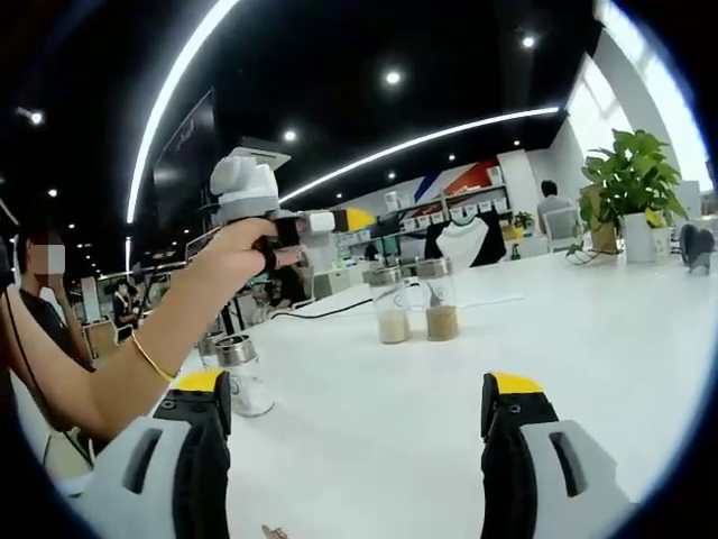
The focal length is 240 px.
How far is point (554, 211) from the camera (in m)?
1.684
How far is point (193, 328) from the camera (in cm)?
17.0
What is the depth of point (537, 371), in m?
0.173
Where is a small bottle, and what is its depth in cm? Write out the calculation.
Pixel: (387, 286)
Endpoints: (374, 308), (407, 302)
Size in pixels = √((407 - 374)² + (308 - 302)²) = 34 px
True size ≈ 5.4 cm
Distance = focal length × true size / size in pixels = 240 × 5.4 / 34 = 38.1 cm
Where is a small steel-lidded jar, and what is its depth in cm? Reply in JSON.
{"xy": [434, 274], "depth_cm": 32.5}
